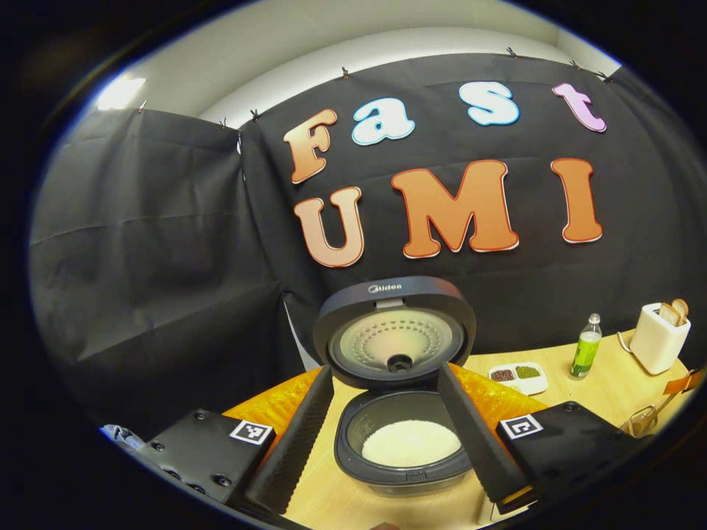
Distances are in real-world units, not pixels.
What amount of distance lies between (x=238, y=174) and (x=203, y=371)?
3.344 ft

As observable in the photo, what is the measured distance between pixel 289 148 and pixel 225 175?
1.142ft

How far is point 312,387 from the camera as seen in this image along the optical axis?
11.3cm

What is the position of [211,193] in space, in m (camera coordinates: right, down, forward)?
(-0.629, -0.351, 0.855)

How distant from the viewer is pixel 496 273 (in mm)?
610

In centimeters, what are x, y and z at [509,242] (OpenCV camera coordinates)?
(44.1, -7.6, 56.3)

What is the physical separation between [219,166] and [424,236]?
1.010 metres

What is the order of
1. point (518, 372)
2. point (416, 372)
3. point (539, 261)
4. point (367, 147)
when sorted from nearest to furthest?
point (416, 372) < point (518, 372) < point (539, 261) < point (367, 147)

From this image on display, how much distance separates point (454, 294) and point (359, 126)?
0.798 meters

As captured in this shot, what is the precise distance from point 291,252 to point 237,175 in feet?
1.790

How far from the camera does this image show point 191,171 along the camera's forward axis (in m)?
0.763

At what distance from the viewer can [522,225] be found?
54.0cm

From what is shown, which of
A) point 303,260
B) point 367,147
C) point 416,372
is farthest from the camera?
point 303,260

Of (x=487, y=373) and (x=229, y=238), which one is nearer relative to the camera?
(x=487, y=373)

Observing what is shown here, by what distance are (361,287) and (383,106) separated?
31.64 inches

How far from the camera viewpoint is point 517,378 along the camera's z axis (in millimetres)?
437

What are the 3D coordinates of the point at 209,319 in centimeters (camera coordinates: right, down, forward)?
(-53.2, 22.1, 72.4)

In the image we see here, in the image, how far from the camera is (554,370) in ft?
1.336

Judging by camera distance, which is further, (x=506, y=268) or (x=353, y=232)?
(x=353, y=232)

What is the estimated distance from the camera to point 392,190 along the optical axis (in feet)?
2.347

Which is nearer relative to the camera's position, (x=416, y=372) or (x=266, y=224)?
(x=416, y=372)

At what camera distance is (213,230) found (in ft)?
2.754

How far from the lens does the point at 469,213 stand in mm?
602
